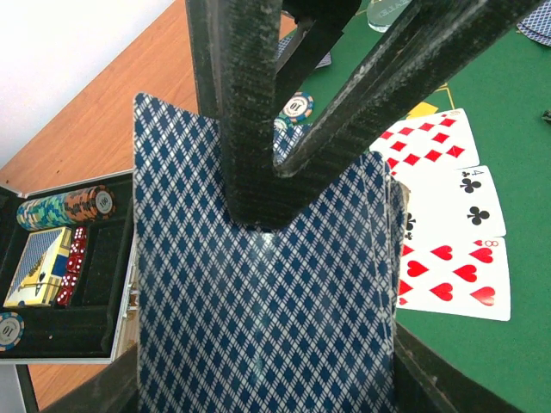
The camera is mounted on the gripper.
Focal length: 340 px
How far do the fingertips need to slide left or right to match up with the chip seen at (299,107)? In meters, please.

Right 0.024 meters.

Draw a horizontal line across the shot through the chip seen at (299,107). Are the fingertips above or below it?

Below.

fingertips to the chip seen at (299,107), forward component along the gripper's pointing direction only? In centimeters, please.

30.8 centimeters.

